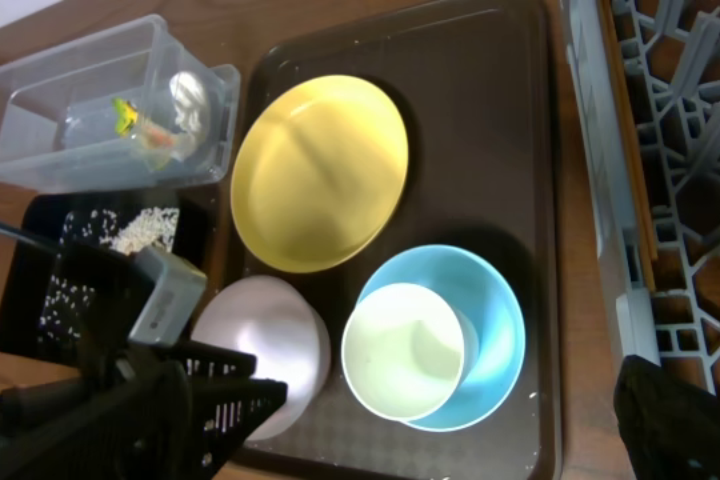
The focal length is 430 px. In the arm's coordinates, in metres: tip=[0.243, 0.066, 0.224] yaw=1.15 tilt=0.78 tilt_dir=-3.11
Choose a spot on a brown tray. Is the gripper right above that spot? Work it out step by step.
Brown tray: pixel (452, 54)
Where the gripper would land: (518, 369)
Error right in the picture ≈ -0.044 m
Error up in the picture ≈ 0.262 m
Picture right, in the arm's axes = (cos(yaw), sin(yaw)) = (cos(1.15), sin(1.15)) = (0.408, 0.913)
Picture up, in the arm's axes = (-sin(yaw), cos(yaw)) = (-0.913, 0.408)
Move = error right · picture right + error up · picture up = -0.044 · (0.408, 0.913) + 0.262 · (-0.913, 0.408) = (-0.257, 0.067) m
New position = tip + move = (0.243, 0.066) + (-0.257, 0.067) = (-0.014, 0.133) m
Distance to move = √((-0.257)² + 0.067²) = 0.266 m
Lined up (within 0.02 m)? 0.266 ≥ 0.02, so no
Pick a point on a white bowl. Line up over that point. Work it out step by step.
White bowl: pixel (259, 320)
Where the gripper would land: (518, 369)
Error right in the picture ≈ -0.214 m
Error up in the picture ≈ 0.036 m
Picture right, in the arm's axes = (cos(yaw), sin(yaw)) = (cos(1.15), sin(1.15)) = (0.408, 0.913)
Picture up, in the arm's axes = (-sin(yaw), cos(yaw)) = (-0.913, 0.408)
Move = error right · picture right + error up · picture up = -0.214 · (0.408, 0.913) + 0.036 · (-0.913, 0.408) = (-0.120, -0.181) m
New position = tip + move = (0.243, 0.066) + (-0.120, -0.181) = (0.123, -0.115) m
Distance to move = √((-0.120)² + (-0.181)²) = 0.217 m
Lined up before the move (within 0.02 m)? 0.217 ≥ 0.02, so no
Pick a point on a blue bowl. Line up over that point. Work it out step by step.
Blue bowl: pixel (440, 267)
Where the gripper would land: (518, 369)
Error right in the picture ≈ -0.053 m
Error up in the picture ≈ 0.070 m
Picture right, in the arm's axes = (cos(yaw), sin(yaw)) = (cos(1.15), sin(1.15)) = (0.408, 0.913)
Picture up, in the arm's axes = (-sin(yaw), cos(yaw)) = (-0.913, 0.408)
Move = error right · picture right + error up · picture up = -0.053 · (0.408, 0.913) + 0.070 · (-0.913, 0.408) = (-0.086, -0.020) m
New position = tip + move = (0.243, 0.066) + (-0.086, -0.020) = (0.157, 0.046) m
Distance to move = √((-0.086)² + (-0.020)²) = 0.088 m
Lined up before the move (within 0.02 m)? 0.088 ≥ 0.02, so no
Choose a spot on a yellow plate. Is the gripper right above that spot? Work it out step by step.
Yellow plate: pixel (319, 178)
Where the gripper would land: (518, 369)
Error right in the picture ≈ -0.174 m
Error up in the picture ≈ 0.166 m
Picture right, in the arm's axes = (cos(yaw), sin(yaw)) = (cos(1.15), sin(1.15)) = (0.408, 0.913)
Picture up, in the arm's axes = (-sin(yaw), cos(yaw)) = (-0.913, 0.408)
Move = error right · picture right + error up · picture up = -0.174 · (0.408, 0.913) + 0.166 · (-0.913, 0.408) = (-0.223, -0.091) m
New position = tip + move = (0.243, 0.066) + (-0.223, -0.091) = (0.020, -0.025) m
Distance to move = √((-0.223)² + (-0.091)²) = 0.241 m
Lined up (within 0.02 m)? 0.241 ≥ 0.02, so no
